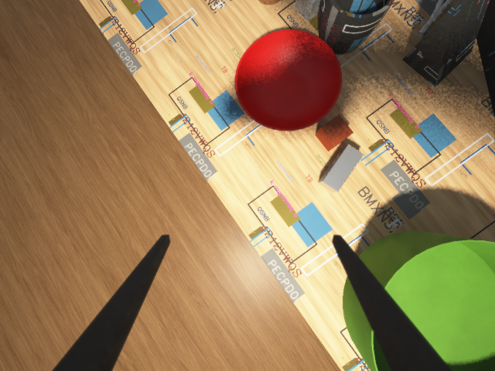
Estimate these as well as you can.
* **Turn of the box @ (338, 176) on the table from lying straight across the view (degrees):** 55°
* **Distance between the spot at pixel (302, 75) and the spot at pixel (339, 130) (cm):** 10.5cm
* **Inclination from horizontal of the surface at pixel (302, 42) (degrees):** 59°
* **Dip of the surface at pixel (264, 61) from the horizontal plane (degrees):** 42°
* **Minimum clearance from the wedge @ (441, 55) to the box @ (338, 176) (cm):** 14.8cm
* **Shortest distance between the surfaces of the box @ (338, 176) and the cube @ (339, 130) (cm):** 0.8cm
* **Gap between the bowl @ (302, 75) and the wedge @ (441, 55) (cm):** 10.3cm
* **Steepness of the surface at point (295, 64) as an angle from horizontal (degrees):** 32°
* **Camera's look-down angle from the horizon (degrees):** 83°
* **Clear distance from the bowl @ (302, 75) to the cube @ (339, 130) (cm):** 0.9cm
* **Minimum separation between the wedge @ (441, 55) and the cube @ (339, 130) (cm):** 13.6cm
